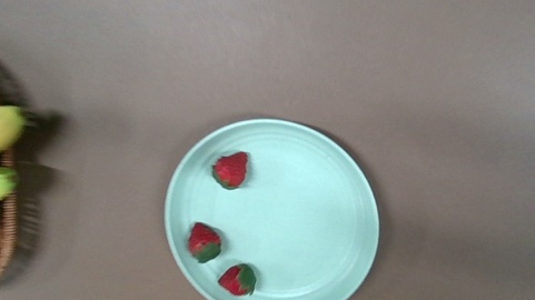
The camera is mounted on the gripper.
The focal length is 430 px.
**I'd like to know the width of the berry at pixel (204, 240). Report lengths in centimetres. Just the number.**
3.1

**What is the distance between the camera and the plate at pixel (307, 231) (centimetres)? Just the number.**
41.3

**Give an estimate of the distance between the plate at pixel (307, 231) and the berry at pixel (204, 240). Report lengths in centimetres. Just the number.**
9.9

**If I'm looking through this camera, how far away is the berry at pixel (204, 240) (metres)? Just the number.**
0.412

